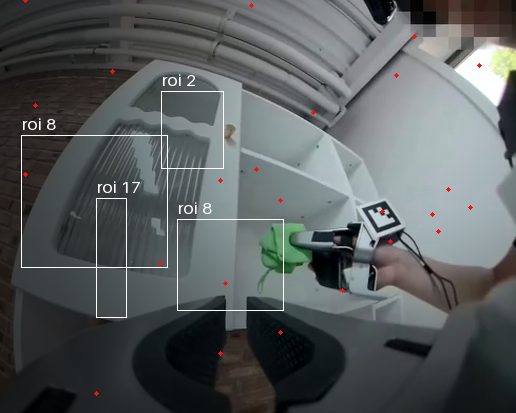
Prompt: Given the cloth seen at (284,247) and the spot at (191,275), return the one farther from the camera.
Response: The farther one is the cloth seen at (284,247).

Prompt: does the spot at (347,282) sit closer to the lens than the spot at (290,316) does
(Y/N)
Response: N.

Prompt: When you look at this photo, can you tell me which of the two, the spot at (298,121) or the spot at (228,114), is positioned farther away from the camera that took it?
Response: The spot at (298,121) sits farther back.

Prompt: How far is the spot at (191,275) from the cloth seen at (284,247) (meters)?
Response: Around 0.172 m, point to point.

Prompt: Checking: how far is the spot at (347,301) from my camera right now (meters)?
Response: Looks like 0.349 m.

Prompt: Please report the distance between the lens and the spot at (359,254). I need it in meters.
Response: I'd say 0.221 m.

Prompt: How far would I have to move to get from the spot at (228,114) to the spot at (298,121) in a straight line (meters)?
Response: The distance is about 0.366 m.

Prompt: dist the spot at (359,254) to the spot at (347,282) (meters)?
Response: approx 0.051 m

